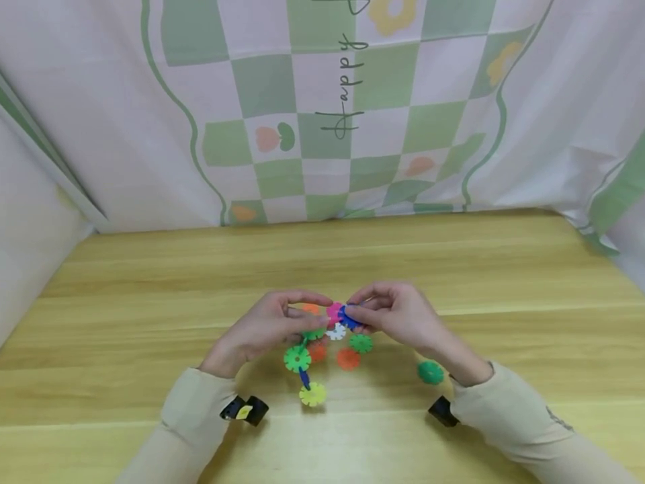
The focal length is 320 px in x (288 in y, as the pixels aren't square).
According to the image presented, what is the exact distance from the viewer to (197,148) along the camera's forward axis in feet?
1.715

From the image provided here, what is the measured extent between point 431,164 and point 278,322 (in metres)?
0.418

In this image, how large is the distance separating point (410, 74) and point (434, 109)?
0.071 metres

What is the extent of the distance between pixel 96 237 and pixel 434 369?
69.5 centimetres

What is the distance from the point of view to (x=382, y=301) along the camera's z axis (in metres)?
0.398

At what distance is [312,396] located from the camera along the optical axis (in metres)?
0.377

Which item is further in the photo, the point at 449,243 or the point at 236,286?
the point at 449,243

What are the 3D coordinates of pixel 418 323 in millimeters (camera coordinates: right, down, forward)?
(97, 93, 334)

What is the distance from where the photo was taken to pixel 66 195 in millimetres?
577

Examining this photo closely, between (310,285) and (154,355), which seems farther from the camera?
(310,285)

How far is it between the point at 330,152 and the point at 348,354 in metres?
0.352

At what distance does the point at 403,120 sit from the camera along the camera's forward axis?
497 mm

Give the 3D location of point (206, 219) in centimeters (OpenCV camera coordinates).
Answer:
(-24.7, -5.2, 66.8)

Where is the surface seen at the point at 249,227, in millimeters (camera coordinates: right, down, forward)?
(-160, -34, 689)

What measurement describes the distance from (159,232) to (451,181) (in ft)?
2.008

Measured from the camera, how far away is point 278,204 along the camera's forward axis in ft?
2.078

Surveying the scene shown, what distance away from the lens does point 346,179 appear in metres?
0.581

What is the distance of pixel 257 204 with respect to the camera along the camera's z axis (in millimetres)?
629

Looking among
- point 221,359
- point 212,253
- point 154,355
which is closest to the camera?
point 221,359

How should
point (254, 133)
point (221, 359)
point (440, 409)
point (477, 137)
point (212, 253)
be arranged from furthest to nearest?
point (212, 253) > point (477, 137) > point (254, 133) > point (440, 409) > point (221, 359)

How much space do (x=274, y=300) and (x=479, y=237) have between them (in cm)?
44.6

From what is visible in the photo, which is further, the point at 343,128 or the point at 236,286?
the point at 236,286

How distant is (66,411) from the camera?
1.297 ft
